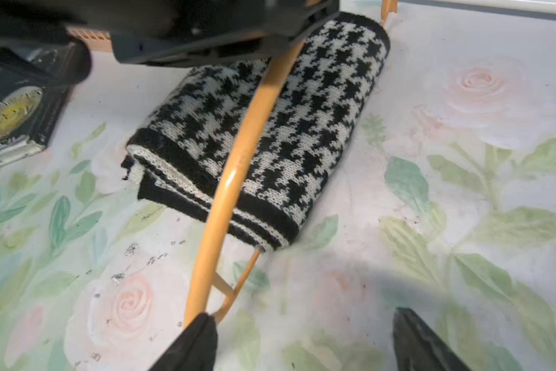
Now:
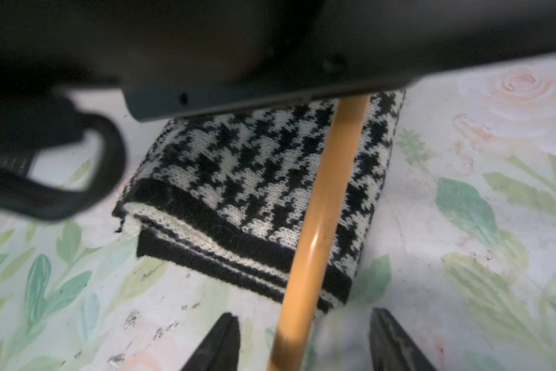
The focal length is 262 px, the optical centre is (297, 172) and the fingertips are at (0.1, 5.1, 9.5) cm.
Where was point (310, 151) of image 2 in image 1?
[281, 124]
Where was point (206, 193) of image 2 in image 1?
[190, 146]
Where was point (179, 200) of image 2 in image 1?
[168, 147]
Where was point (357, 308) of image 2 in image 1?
[305, 251]
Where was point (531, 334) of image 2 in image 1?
[434, 280]
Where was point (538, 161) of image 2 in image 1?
[475, 148]
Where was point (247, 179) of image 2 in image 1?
[225, 141]
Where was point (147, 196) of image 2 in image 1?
[143, 141]
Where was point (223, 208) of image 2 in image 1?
[203, 160]
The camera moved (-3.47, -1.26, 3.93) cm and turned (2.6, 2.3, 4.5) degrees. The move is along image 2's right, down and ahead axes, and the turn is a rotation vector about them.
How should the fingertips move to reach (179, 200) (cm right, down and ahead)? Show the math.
Same point in image 1: (168, 147)
Lens distortion: small, but non-square pixels can throw off triangulation
Depth by eye ≈ 12.9 cm
Right of the camera = (x − centre x) × depth / focal length = (179 − 297) × 12.9 / 262 = -5.8 cm
Down from the camera = (y − centre y) × depth / focal length = (200 − 172) × 12.9 / 262 = 1.4 cm
Offset = (right, down, depth) − fingertips = (-5.8, 1.4, 12.9) − (0.1, 5.1, 9.5) = (-5.9, -3.7, 3.4) cm
Between the fingers? no
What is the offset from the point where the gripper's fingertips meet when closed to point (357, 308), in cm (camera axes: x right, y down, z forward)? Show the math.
Same point in image 1: (305, 251)
Lens distortion: small
Corrected for the turn = (305, 251) rotated by (-2.6, -2.3, -4.5) degrees = (301, 264)
Shift in x = 301 − 357 = -56 px
Pixels from centre = 301 − 297 = 4 px
Depth = (focal length × move right − pixels from centre × move ahead) / shift = (262 × (-3.47) − 4 × 3.93) / (-56) = (-909.14 − 15.72) / (-56) = -924.86 / (-56) = 16.5 cm
Right of the camera ≈ 3.8 cm
Down from the camera ≈ 8.0 cm
Offset = (right, down, depth) − fingertips = (3.8, 8.0, 16.5) − (0.1, 5.1, 9.5) = (3.7, 2.9, 7.0) cm
Between the fingers? no
